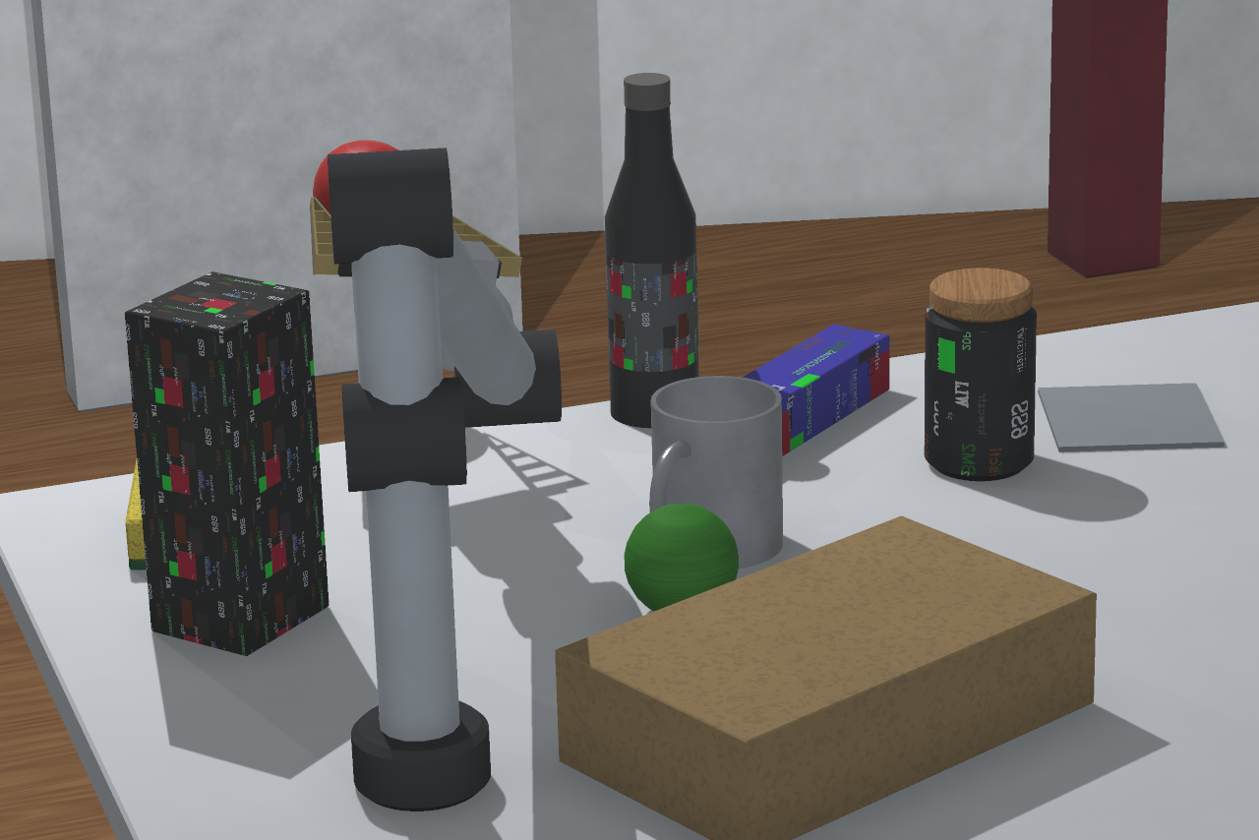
Calculate the distance from the mug at (722, 456) to the spot at (173, 380).
A. 2.4 ft B. 5.1 ft C. 1.1 ft
C
Is the jar at (980, 374) in excess of 4 ft from the lens?
A. No B. Yes
B
Distance of the mug at (722, 456) from the lens?
A. 6.7 ft B. 3.1 ft C. 1.5 ft D. 0.7 ft
A
